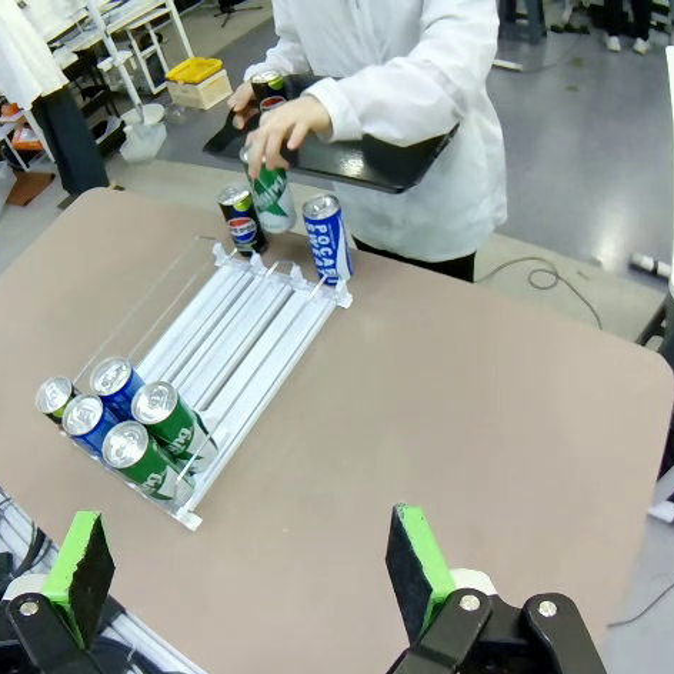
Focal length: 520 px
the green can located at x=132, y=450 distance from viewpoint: 49.8cm.
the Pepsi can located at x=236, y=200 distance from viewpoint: 73.1cm.
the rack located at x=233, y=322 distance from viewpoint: 74.2cm.
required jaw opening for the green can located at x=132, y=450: 4.5cm.
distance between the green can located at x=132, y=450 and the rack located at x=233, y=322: 29.7cm.
